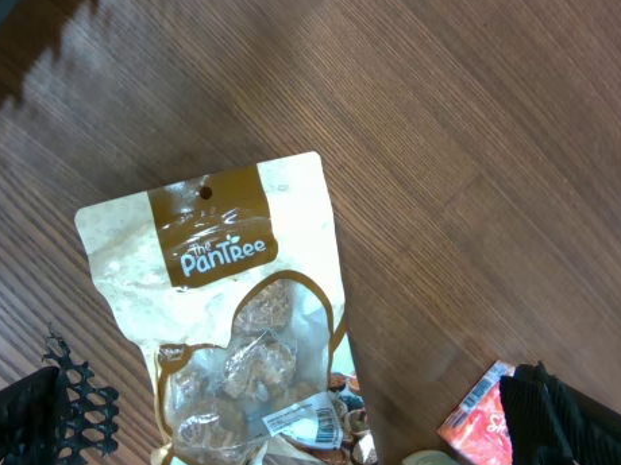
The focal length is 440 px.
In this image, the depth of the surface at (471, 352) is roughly 0.342 meters.
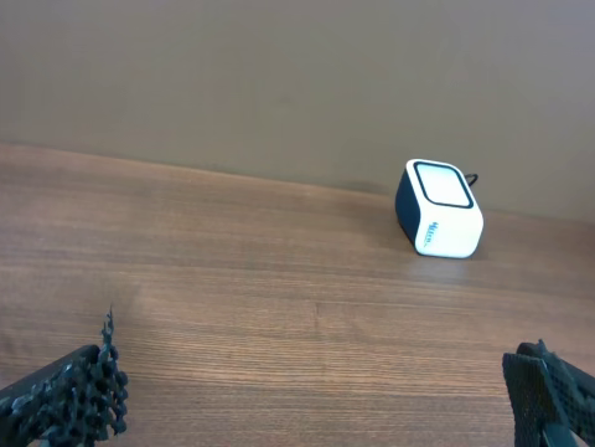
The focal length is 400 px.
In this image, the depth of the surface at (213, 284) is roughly 0.388 meters.
